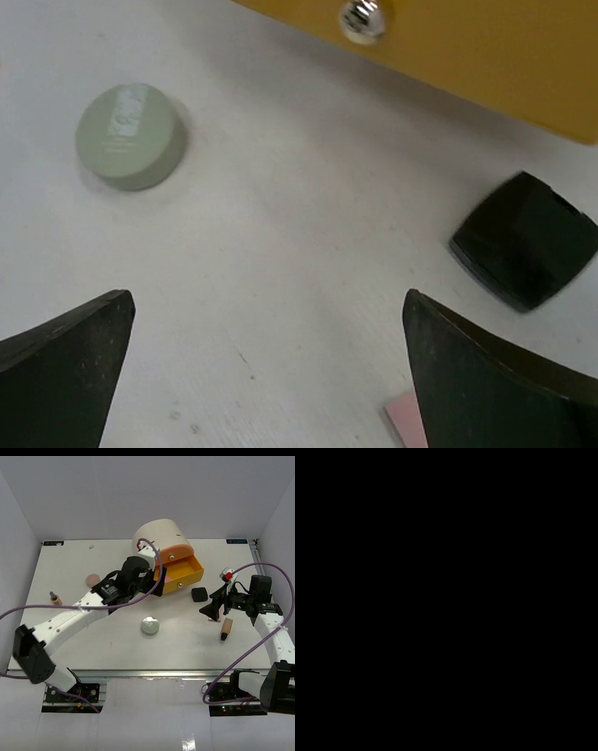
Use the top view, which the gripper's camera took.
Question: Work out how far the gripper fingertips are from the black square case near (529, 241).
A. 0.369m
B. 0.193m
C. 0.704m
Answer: B.

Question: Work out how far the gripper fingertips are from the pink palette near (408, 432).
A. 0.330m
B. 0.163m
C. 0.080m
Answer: B.

